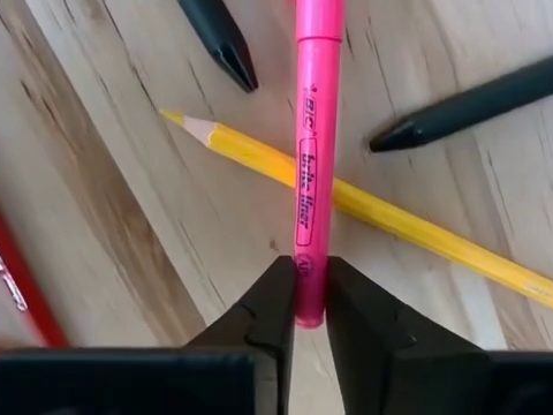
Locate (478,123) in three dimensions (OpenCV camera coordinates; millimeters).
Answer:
(56, -23, 102)

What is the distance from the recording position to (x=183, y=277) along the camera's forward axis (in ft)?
0.379

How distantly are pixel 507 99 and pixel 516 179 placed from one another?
1.02 inches

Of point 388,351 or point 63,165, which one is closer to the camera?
point 388,351

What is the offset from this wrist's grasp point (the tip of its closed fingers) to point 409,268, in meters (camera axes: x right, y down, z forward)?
(0.030, -0.001, 0.008)

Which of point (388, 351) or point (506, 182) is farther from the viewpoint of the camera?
point (506, 182)

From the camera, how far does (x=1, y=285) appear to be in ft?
0.376

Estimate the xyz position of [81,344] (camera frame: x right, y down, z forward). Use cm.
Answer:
(-6.3, 4.4, 12.0)

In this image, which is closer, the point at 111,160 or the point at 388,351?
the point at 388,351

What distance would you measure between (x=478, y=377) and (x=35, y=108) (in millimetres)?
117

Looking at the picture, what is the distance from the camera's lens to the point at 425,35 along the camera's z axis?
0.100m

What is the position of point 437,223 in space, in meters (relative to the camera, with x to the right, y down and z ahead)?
(0.049, 0.005, 0.113)

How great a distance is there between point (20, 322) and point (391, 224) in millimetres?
120

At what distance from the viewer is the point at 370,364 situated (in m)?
0.069

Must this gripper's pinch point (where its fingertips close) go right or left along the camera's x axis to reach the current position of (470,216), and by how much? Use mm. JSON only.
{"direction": "right", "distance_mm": 48}

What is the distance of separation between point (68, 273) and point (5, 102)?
52mm

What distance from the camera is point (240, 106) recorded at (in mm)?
104

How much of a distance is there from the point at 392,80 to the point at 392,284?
0.062m

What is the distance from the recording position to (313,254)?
3.79 inches

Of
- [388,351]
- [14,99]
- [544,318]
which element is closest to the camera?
[388,351]

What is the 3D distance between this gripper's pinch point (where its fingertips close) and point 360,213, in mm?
22

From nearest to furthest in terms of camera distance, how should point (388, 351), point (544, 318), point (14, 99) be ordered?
point (388, 351) → point (14, 99) → point (544, 318)

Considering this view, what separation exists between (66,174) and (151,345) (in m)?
0.059

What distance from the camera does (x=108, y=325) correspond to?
11.9 cm

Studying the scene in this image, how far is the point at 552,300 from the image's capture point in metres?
0.118

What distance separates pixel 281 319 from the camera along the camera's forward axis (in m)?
0.068

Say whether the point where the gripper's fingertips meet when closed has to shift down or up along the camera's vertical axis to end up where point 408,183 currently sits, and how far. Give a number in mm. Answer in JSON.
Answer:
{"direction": "up", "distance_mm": 27}
